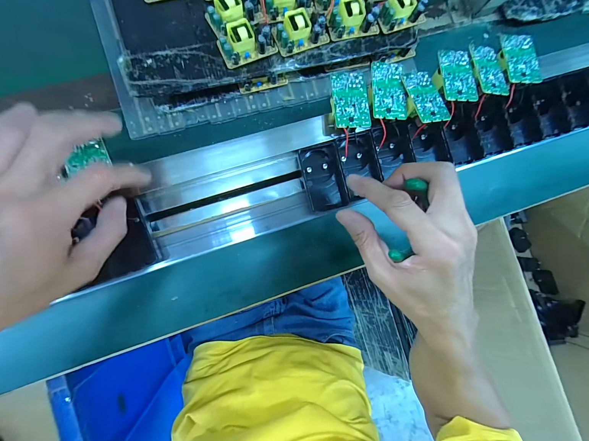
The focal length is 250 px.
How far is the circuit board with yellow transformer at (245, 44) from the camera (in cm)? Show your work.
Edges: (223, 59), (272, 40)
True span: about 6.0 cm
Span in the image = sqrt((272 - 223)^2 + (59 - 40)^2) = 53 px
Distance from the camera = focal length * true span / span in the image = 250 * 6.0 / 53 = 28.3 cm
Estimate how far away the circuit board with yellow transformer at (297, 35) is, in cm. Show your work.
Edges: (276, 44), (325, 28)
True span: about 6.0 cm
Span in the image = sqrt((325 - 276)^2 + (44 - 28)^2) = 52 px
Distance from the camera = focal length * true span / span in the image = 250 * 6.0 / 52 = 28.8 cm
